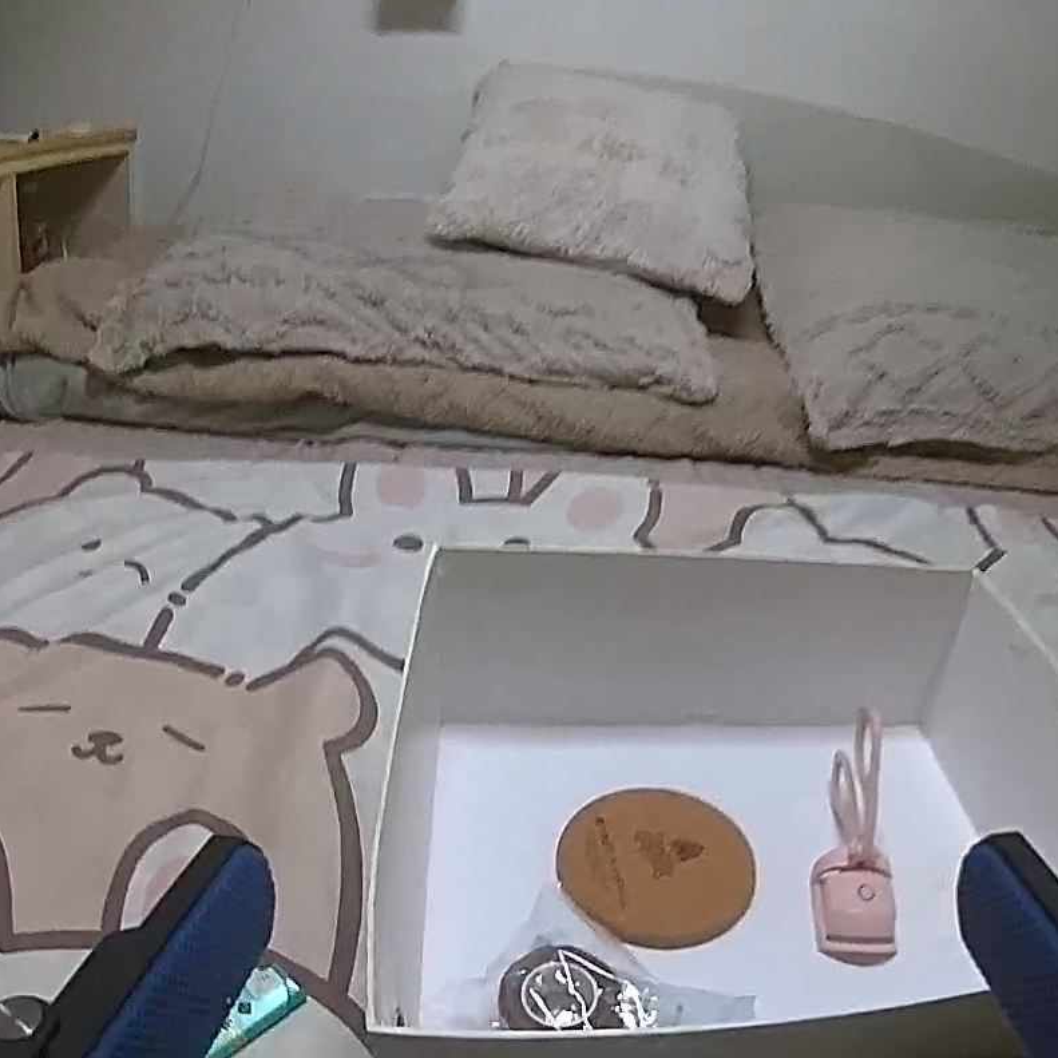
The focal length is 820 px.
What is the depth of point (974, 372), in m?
0.850
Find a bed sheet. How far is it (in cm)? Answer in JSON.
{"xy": [18, 677], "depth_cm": 42.6}
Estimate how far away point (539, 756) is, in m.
0.442
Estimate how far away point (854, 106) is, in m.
1.027
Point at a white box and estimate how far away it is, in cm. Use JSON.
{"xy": [561, 682], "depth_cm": 44.6}
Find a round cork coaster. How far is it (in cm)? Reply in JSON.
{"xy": [650, 863], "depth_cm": 37.9}
